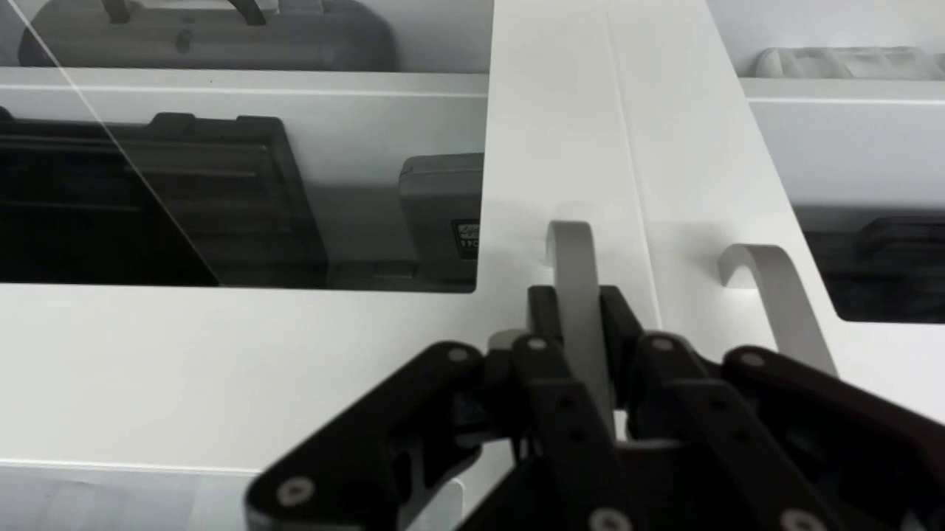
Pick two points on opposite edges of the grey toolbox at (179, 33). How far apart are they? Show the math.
Physical size ≈ 33.8 cm
Edges: (23, 32), (391, 36)
Size in the image = sqrt((391 - 23)^2 + (36 - 32)^2) = 368 px
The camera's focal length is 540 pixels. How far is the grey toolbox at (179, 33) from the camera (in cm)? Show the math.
Depth = focal length * physical size / size in the image = 540 * 33.8 / 368 = 49.6 cm
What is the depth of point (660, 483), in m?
0.087
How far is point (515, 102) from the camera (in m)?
0.263
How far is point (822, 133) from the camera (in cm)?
37.2
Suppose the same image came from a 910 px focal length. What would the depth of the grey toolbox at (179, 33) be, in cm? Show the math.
Depth = focal length * physical size / size in the image = 910 * 33.8 / 368 = 83.6 cm
